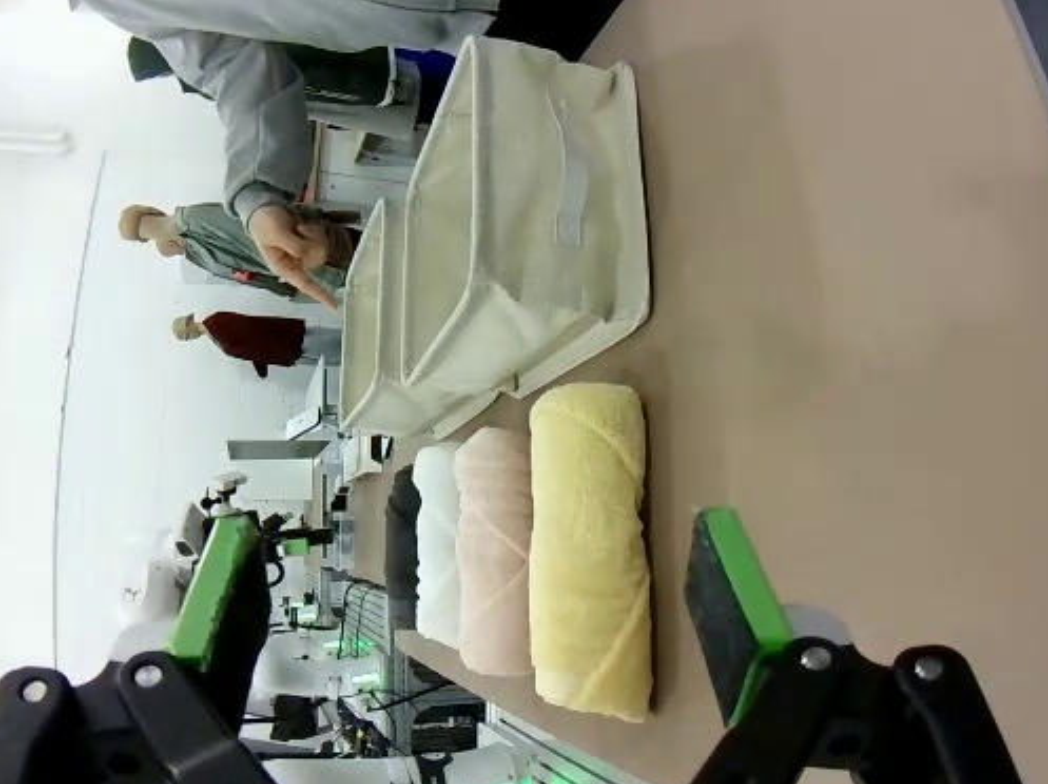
Robot gripper fingers open to 3 centimetres: is the yellow towel at pixel <589, 561> too wide to fit between them? Return a boolean.
Answer: true
what's the camera-frame offset from the yellow towel at pixel <589, 561> to the beige towel at pixel <492, 464> (left/right, up/down, forward/back)? (in centimetres)
Answer: 6.1 centimetres to the left, 3.0 centimetres up, 19.3 centimetres forward
